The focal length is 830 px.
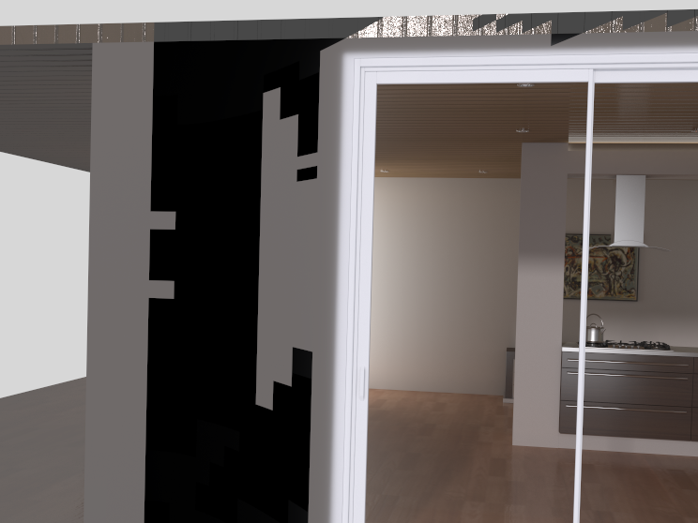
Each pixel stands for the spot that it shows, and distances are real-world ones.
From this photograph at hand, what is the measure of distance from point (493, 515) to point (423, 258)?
5.51m

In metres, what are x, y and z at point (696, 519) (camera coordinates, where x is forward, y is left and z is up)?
(5.23, -2.23, -1.66)

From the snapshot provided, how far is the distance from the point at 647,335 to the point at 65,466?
6851mm

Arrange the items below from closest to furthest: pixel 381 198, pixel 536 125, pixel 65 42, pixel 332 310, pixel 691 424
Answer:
pixel 332 310, pixel 65 42, pixel 536 125, pixel 691 424, pixel 381 198

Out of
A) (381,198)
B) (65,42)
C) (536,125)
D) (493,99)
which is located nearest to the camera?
(65,42)

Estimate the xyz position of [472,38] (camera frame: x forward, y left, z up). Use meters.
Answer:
(4.05, -0.60, 1.08)

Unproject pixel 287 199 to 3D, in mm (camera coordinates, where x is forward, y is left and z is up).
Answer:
(4219, 309, 314)

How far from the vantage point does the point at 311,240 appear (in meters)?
4.19

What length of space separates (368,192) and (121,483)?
2.00 meters

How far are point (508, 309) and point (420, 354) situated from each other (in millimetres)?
1232

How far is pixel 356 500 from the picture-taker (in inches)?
164

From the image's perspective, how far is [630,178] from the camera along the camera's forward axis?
286 inches

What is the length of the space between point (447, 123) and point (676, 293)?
191 inches

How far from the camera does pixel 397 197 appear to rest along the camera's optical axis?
10553mm

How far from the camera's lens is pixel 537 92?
17.3 feet

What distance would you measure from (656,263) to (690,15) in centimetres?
655

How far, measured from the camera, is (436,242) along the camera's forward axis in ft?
34.3

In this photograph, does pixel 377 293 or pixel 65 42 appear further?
pixel 377 293

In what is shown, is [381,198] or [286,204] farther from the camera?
[381,198]

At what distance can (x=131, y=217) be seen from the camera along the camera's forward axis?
14.4 feet

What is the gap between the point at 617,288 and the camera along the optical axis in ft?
32.8

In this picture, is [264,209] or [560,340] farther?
[560,340]

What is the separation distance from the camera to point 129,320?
4381mm
